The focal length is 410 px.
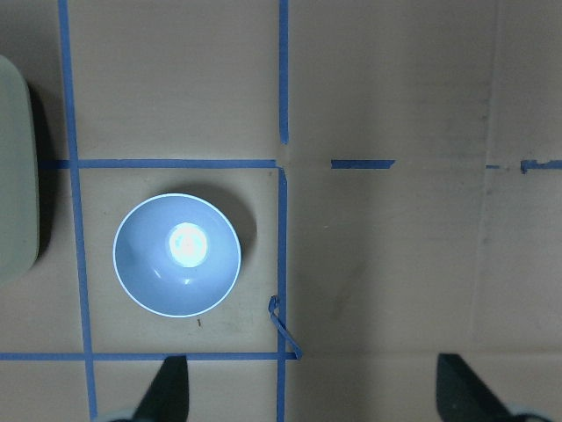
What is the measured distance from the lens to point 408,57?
43.4cm

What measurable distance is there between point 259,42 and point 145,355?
1.265 ft

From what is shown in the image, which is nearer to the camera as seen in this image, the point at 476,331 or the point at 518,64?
the point at 518,64

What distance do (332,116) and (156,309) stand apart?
28.2 cm

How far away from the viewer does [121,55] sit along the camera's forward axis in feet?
1.40

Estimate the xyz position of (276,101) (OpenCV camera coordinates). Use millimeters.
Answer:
(-13, -116, 442)

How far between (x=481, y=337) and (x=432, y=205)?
0.18 m

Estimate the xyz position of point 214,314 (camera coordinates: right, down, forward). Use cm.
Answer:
(-8.8, 12.5, 49.2)

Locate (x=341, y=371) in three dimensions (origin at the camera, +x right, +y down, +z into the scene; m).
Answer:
(0.066, 0.200, 0.509)

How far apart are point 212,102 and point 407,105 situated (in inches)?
8.29

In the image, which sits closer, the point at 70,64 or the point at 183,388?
the point at 183,388

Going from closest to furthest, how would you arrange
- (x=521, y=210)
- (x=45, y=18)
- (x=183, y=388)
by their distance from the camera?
(x=183, y=388) < (x=45, y=18) < (x=521, y=210)

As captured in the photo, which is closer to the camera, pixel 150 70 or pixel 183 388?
pixel 183 388

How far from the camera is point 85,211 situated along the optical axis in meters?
0.46

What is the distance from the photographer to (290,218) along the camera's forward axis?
1.544 feet

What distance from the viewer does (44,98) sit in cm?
43.5

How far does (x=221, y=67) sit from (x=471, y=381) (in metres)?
0.39

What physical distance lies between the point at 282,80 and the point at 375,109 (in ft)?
0.34

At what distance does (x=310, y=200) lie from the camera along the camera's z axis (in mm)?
466

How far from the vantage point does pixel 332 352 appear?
1.651 feet

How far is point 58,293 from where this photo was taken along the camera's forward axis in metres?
0.48

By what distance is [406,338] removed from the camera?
19.83 inches

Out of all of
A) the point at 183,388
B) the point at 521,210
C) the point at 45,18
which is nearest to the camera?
the point at 183,388
